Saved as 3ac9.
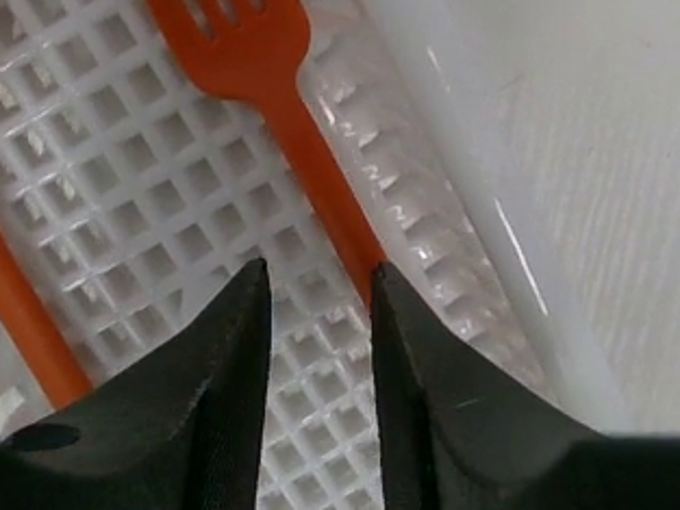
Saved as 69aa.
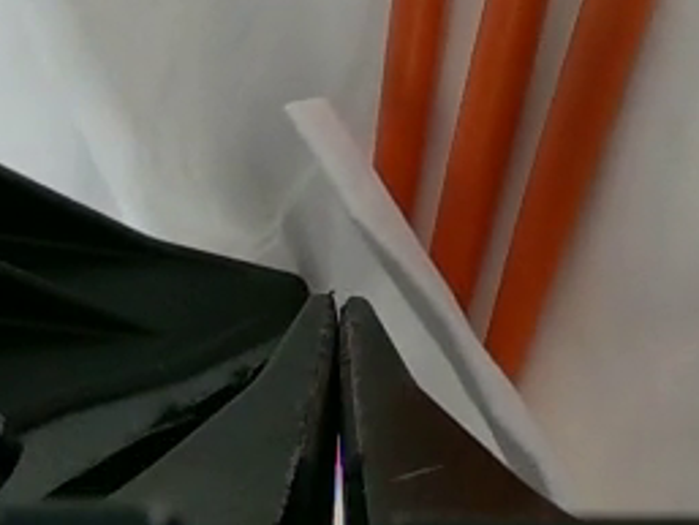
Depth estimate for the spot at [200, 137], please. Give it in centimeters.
19.7 cm
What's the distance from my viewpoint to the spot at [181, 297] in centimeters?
16.4 cm
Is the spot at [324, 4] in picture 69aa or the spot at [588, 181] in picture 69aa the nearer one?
the spot at [588, 181] in picture 69aa
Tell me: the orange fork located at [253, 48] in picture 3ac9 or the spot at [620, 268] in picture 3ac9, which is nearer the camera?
the orange fork located at [253, 48] in picture 3ac9
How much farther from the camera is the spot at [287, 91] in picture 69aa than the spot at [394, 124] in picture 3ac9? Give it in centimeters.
2.7 cm
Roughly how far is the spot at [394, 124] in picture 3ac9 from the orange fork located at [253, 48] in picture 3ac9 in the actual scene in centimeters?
2.9 cm
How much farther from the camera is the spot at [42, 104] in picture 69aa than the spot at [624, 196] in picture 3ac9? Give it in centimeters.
7.6 cm
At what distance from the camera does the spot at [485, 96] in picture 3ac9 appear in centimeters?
15.3 cm
